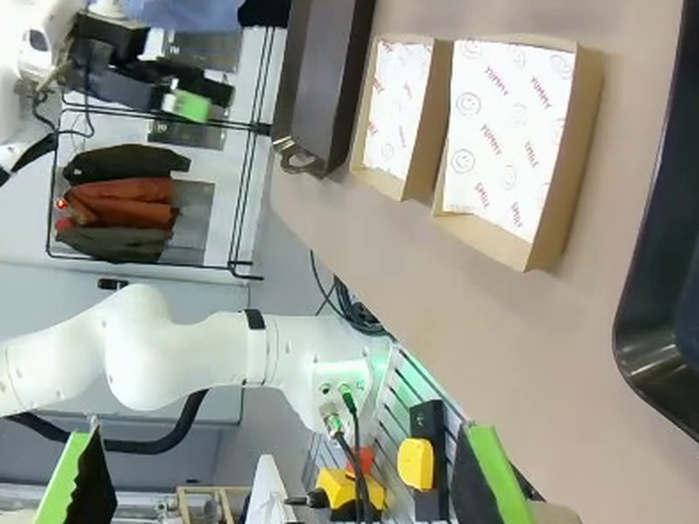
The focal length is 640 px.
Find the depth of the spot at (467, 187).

The spot at (467, 187) sits about 48.9 centimetres away.

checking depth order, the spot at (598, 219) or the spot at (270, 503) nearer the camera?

Pretty sure it's the spot at (598, 219).

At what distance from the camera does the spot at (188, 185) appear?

About 416.9 centimetres.

